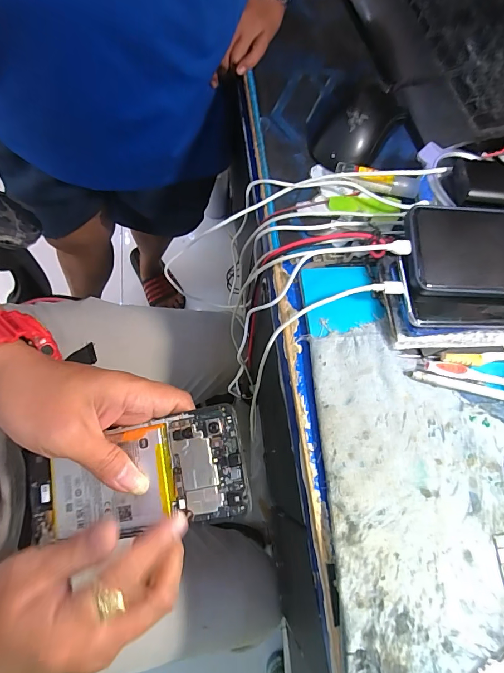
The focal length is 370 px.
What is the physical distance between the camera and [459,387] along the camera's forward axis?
32.5cm

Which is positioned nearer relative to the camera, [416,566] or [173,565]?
[173,565]

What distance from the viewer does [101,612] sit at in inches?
8.22

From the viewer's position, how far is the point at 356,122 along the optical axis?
38.0 cm

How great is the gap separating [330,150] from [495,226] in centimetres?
17.9

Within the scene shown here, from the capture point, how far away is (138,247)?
115.8 cm

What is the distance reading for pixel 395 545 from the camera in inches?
10.96

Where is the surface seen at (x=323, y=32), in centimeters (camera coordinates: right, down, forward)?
(9.3, -38.8, 48.1)

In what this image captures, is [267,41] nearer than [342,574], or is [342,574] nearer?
[342,574]

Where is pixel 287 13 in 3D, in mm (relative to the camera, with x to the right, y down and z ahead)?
(45, -405, 474)

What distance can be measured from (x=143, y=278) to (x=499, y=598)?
1.12 meters

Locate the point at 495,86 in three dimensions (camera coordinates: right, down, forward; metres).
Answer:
(0.281, -0.285, 0.426)

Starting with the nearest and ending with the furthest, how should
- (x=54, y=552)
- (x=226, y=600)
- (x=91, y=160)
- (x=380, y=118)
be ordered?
(x=54, y=552) < (x=380, y=118) < (x=226, y=600) < (x=91, y=160)

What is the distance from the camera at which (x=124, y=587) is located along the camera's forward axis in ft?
0.69

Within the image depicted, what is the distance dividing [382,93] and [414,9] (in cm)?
18.3

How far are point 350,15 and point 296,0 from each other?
0.08 meters

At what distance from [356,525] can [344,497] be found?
21 millimetres

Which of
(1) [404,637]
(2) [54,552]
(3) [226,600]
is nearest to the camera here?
(2) [54,552]

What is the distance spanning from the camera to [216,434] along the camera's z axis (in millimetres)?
249

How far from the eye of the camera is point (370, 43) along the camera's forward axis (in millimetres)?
490

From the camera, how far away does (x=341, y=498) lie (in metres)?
0.28

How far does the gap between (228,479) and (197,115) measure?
0.45 metres

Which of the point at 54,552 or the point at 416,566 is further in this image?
the point at 416,566
